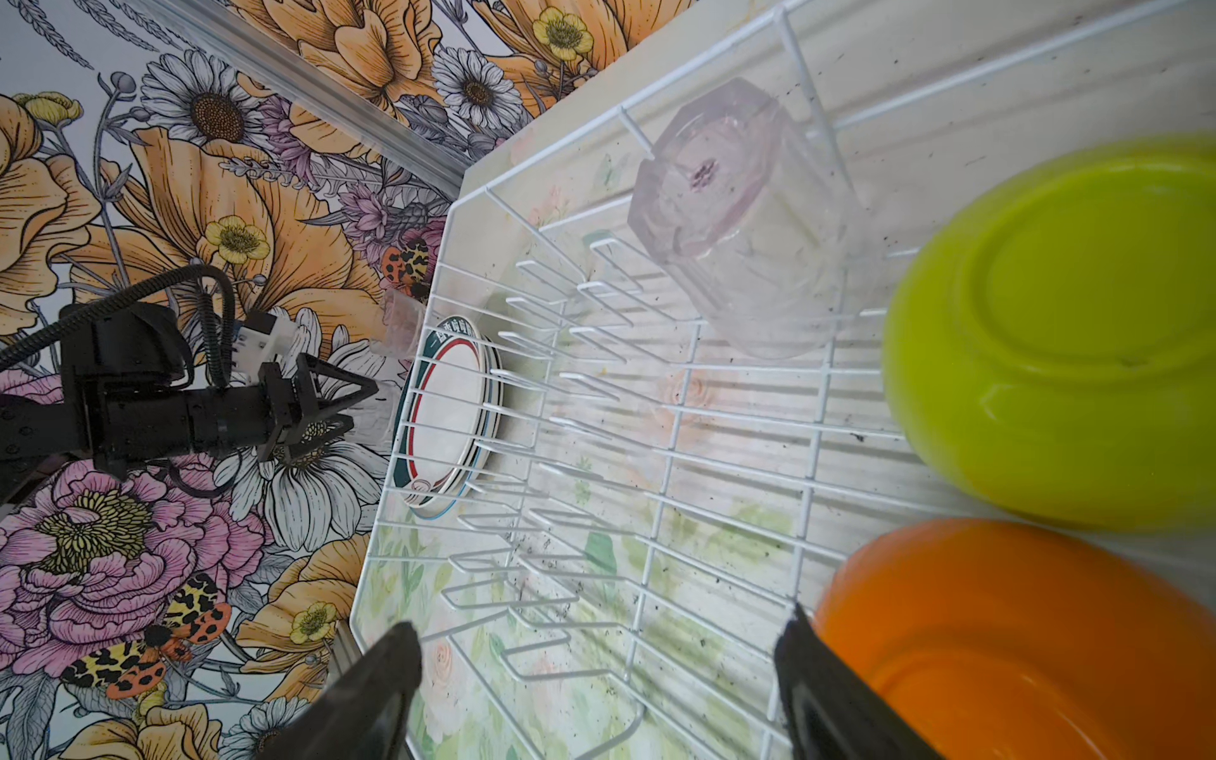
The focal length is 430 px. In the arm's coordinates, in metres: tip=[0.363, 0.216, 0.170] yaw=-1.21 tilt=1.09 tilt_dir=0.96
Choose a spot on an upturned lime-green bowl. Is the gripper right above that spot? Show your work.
Upturned lime-green bowl: at (1053, 330)
Going straight down, the gripper lands at: (842, 605)
Error right in the picture ≈ 0.088 m
Error up in the picture ≈ 0.067 m
Picture right, in the arm's axes = (cos(yaw), sin(yaw)) = (cos(-1.21), sin(-1.21)) = (0.353, -0.936)
Picture up, in the arm's axes = (-sin(yaw), cos(yaw)) = (0.936, 0.353)
Move = error right × picture right + error up × picture up = 0.088 × (0.353, -0.936) + 0.067 × (0.936, 0.353) = (0.094, -0.059) m
Target = tip + move = (0.363, 0.216) + (0.094, -0.059) = (0.457, 0.157) m
Distance to move = √(0.094² + (-0.059)²) = 0.111 m
Lined up (within 0.02 m)? 0.111 ≥ 0.02, so no
